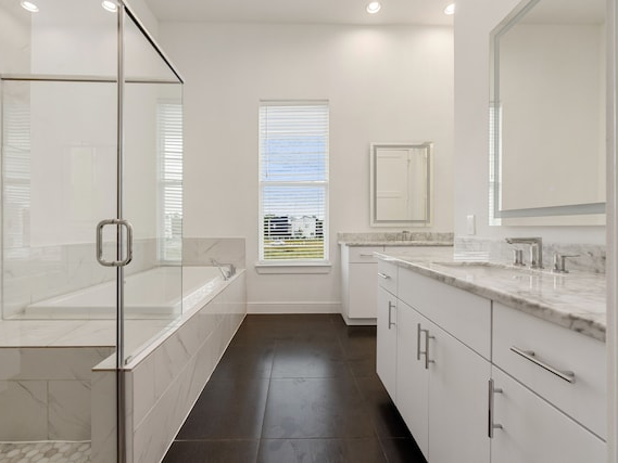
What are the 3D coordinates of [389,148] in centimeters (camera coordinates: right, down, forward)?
(91, -95, 381)

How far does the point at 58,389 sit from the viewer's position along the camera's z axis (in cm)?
133

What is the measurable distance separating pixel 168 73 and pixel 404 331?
6.36ft

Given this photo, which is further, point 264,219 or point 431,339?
point 264,219

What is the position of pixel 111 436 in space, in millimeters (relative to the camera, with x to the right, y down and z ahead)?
(-701, 727, 1153)

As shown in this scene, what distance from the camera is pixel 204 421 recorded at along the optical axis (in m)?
1.67

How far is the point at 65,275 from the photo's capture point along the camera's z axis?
1981 mm

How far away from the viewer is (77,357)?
134 centimetres

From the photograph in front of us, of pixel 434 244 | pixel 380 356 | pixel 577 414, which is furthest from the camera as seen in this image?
pixel 434 244

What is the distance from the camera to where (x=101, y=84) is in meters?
1.75

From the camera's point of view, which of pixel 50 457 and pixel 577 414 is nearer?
pixel 577 414

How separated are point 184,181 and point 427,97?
296 cm

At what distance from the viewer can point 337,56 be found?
382cm

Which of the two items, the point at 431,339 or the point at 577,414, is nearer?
the point at 577,414

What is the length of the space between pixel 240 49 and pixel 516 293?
3.93m

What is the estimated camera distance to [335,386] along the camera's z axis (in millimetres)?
2068

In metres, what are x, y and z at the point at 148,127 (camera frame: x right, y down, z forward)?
(-0.89, -0.58, 1.81)

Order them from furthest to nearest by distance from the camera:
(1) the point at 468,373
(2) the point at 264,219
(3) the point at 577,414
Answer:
(2) the point at 264,219, (1) the point at 468,373, (3) the point at 577,414

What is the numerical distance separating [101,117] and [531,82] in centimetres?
209

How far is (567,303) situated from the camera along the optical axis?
68 cm

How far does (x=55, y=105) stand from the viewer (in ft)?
6.48

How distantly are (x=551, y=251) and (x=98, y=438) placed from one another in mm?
1849

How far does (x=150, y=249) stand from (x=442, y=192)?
10.5 feet
